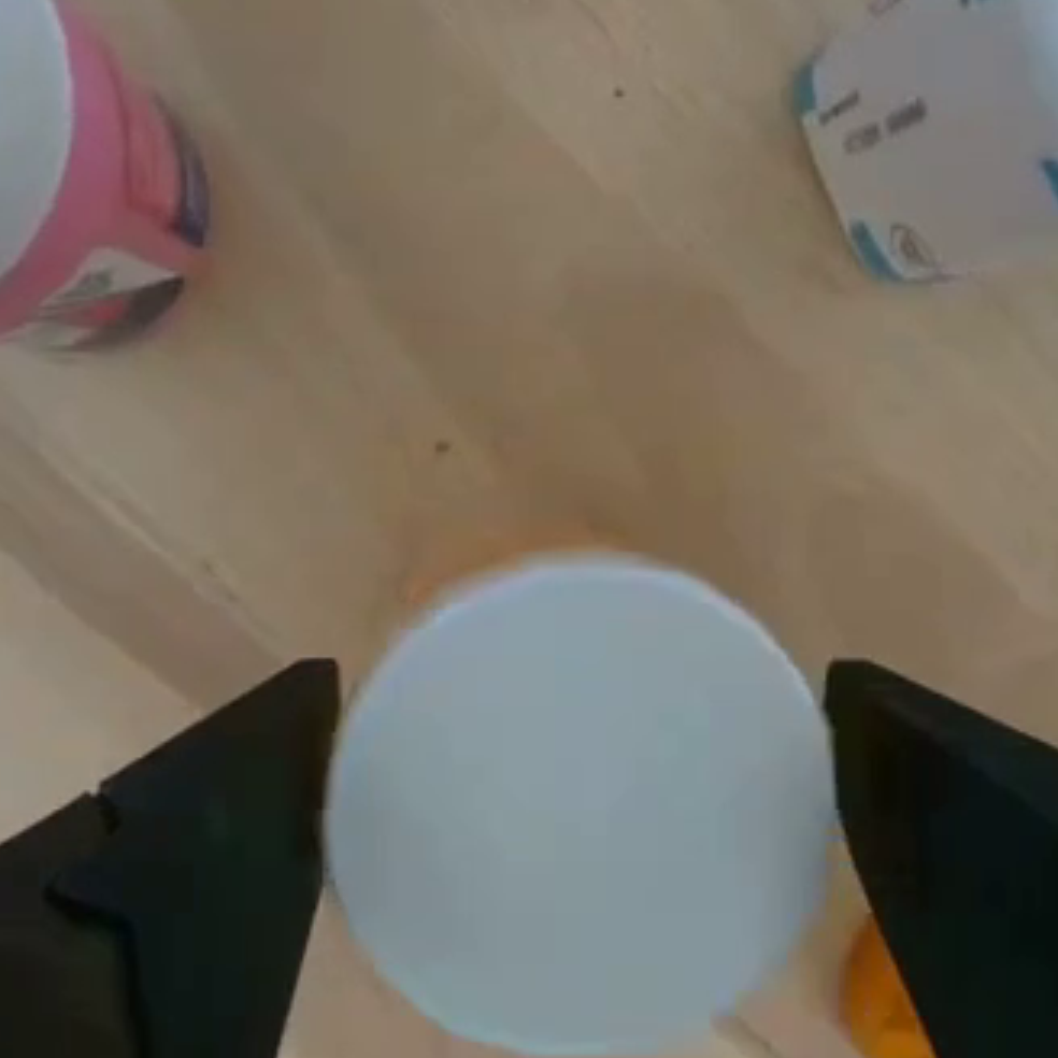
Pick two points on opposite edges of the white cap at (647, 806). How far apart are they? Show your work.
Physical size ≈ 4.5 cm
Opposite edges: (327, 806), (833, 806)
Apparent size = 833 − 327 = 506 px
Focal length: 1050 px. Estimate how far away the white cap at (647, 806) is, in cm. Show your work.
Distance = focal length × physical size / apparent size = 1050 × 4.5 / 506 = 9.3 cm
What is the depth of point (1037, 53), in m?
0.096
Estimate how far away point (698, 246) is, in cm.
14.8
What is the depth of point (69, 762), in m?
0.305
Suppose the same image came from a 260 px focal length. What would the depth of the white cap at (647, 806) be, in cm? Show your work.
Distance = focal length × physical size / apparent size = 260 × 4.5 / 506 = 2.3 cm
